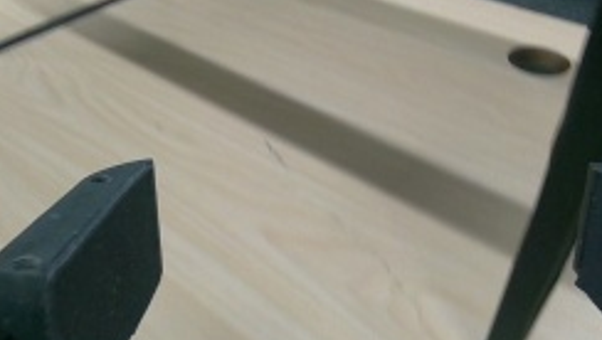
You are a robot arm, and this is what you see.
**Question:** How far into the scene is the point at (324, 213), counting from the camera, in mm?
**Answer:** 295

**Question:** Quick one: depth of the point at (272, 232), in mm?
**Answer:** 287

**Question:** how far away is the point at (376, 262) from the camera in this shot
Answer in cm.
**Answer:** 26.7

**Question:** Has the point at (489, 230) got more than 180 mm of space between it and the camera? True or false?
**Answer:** True.

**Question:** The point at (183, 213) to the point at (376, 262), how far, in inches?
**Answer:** 4.3

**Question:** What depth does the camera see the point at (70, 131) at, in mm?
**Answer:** 368

